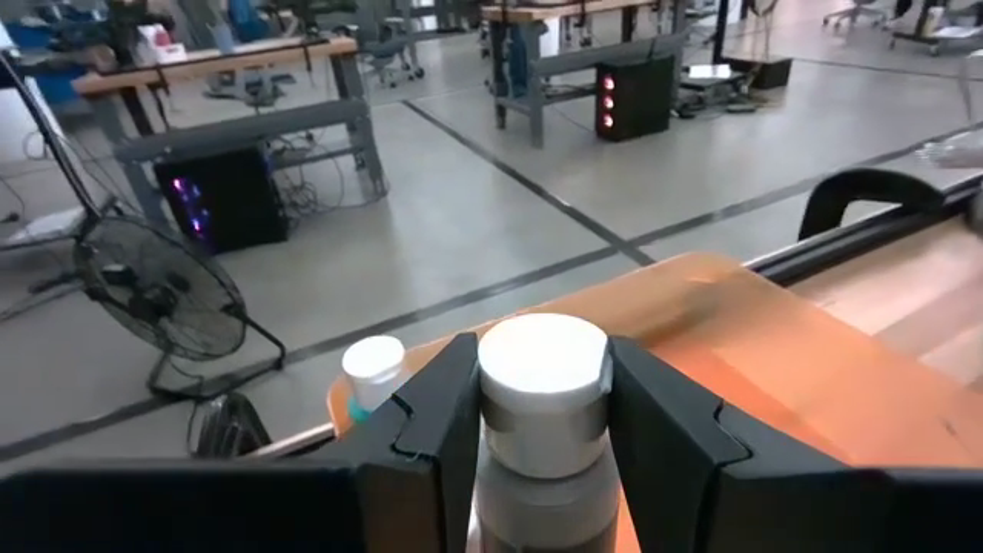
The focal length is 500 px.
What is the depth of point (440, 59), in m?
5.631
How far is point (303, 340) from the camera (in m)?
1.815
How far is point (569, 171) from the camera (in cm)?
297.1
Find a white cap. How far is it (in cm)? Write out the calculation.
Location: (374, 355)
Edges: (350, 382), (402, 360)
Size in pixels = √((402 − 350)² + (382 − 360)²) = 56 px
Actual size ≈ 2.3 cm
Depth = focal length × actual size ÷ size in pixels = 500 × 2.3 ÷ 56 = 20.5 cm
